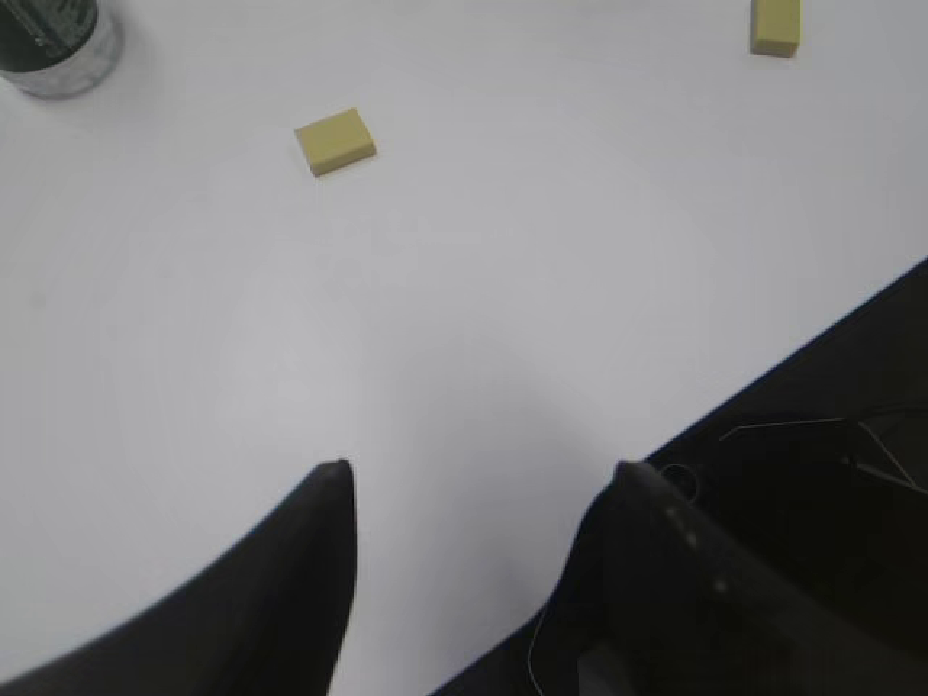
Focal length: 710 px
False or true: from the camera, it is false that the bottle at pixel (60, 44) is left of the yellow eraser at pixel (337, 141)?
false
Which side of centre would the bottle at pixel (60, 44) appear on in a copy of this photo wrongly mirrored left-to-right once, left or right?
right
Swiping the yellow eraser away from the gripper: left or right, from the camera's view?
left
